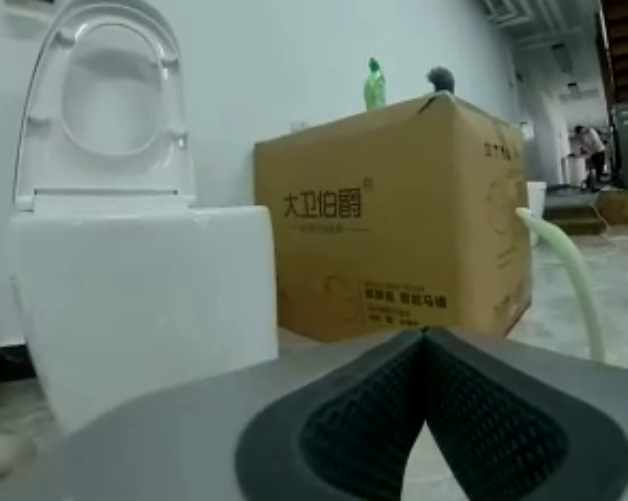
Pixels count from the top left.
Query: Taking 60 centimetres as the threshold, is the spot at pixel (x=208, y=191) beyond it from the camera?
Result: yep
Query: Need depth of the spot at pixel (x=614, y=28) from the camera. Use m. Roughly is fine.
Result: 2.05 metres
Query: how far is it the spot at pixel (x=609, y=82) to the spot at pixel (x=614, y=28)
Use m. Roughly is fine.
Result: 0.93 metres
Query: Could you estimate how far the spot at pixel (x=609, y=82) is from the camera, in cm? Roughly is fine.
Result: 272 centimetres
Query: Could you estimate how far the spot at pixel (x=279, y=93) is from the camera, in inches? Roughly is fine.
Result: 48 inches
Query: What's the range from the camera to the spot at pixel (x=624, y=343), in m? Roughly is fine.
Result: 0.57 metres
